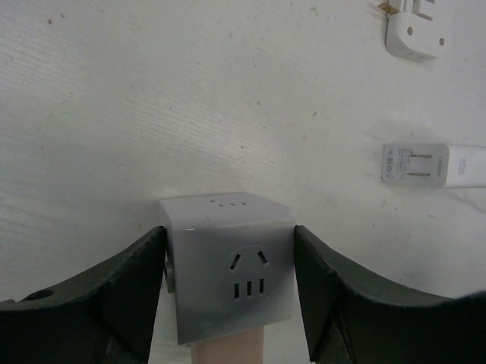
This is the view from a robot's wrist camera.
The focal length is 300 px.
If a zoomed-in crop is centered on the plug at (x=230, y=262) and I want it on the white adapter at (x=436, y=166) instead, which way do I slide the crop, left or right?
(A) left
(B) right
B

In a horizontally flipped, selfie-style version of this photo, is the white adapter at (x=436, y=166) on the right or left?
(A) left
(B) right
A

Would a depth camera at this viewpoint give the plug at (x=230, y=262) a lesser depth reading than the white adapter at (x=436, y=166)?
(A) no
(B) yes
B

Would the white adapter at (x=436, y=166) lead if the white adapter at (x=436, y=166) and the plug at (x=230, y=262) got reeled in toward the camera together?
(A) yes
(B) no
B

